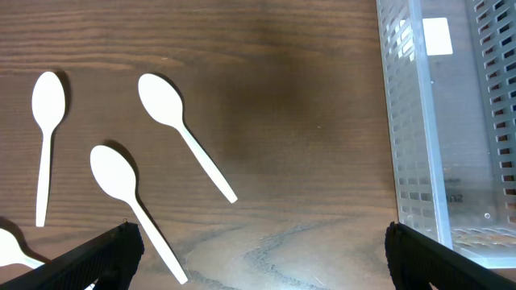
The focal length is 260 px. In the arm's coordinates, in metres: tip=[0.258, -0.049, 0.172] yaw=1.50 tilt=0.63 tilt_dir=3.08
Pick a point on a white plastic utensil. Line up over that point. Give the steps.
White plastic utensil: at (114, 173)
Where the gripper would land: (261, 207)
Offset right in the picture ~ -0.160 m
Offset up in the picture ~ 0.034 m
Picture right, in the arm's axes = (cos(yaw), sin(yaw)) = (cos(1.50), sin(1.50)) = (0.071, 0.997)
Picture up, in the arm's axes = (-sin(yaw), cos(yaw)) = (-0.997, 0.071)
Move = offset right * picture right + offset up * picture up = -0.160 * (0.071, 0.997) + 0.034 * (-0.997, 0.071) = (-0.045, -0.157) m
Target = tip + move = (0.258, -0.049) + (-0.045, -0.157) = (0.213, -0.206) m
Distance to move = sqrt((-0.045)**2 + (-0.157)**2) = 0.163 m
Lined up before moving (within 0.02 m)? 0.163 >= 0.02, so no
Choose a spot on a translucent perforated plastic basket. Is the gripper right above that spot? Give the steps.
Translucent perforated plastic basket: at (450, 87)
Where the gripper would land: (261, 207)
Offset right in the picture ~ 0.209 m
Offset up in the picture ~ 0.130 m
Picture right, in the arm's axes = (cos(yaw), sin(yaw)) = (cos(1.50), sin(1.50)) = (0.071, 0.997)
Picture up, in the arm's axes = (-sin(yaw), cos(yaw)) = (-0.997, 0.071)
Move = offset right * picture right + offset up * picture up = 0.209 * (0.071, 0.997) + 0.130 * (-0.997, 0.071) = (-0.115, 0.218) m
Target = tip + move = (0.258, -0.049) + (-0.115, 0.218) = (0.143, 0.169) m
Distance to move = sqrt((-0.115)**2 + 0.218**2) = 0.246 m
Lined up (within 0.02 m)? 0.246 >= 0.02, so no
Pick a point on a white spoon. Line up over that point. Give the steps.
White spoon: at (162, 101)
Where the gripper would land: (261, 207)
Offset right in the picture ~ -0.111 m
Offset up in the picture ~ 0.114 m
Picture right, in the arm's axes = (cos(yaw), sin(yaw)) = (cos(1.50), sin(1.50)) = (0.071, 0.997)
Picture up, in the arm's axes = (-sin(yaw), cos(yaw)) = (-0.997, 0.071)
Move = offset right * picture right + offset up * picture up = -0.111 * (0.071, 0.997) + 0.114 * (-0.997, 0.071) = (-0.122, -0.103) m
Target = tip + move = (0.258, -0.049) + (-0.122, -0.103) = (0.136, -0.152) m
Distance to move = sqrt((-0.122)**2 + (-0.103)**2) = 0.160 m
Lined up before moving (within 0.02 m)? 0.160 >= 0.02, so no
